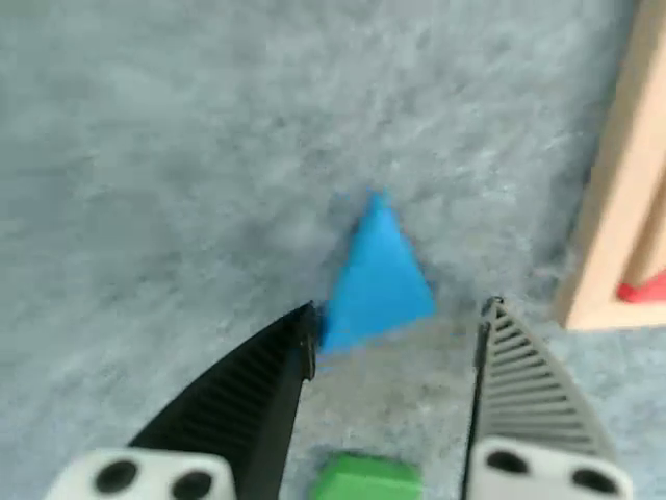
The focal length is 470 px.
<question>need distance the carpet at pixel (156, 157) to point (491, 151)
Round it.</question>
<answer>7 centimetres</answer>
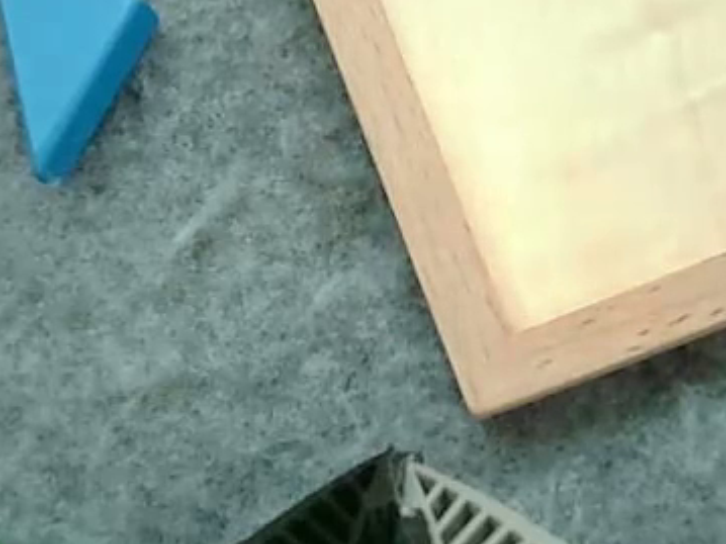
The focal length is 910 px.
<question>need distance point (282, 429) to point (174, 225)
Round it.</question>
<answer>4 centimetres</answer>
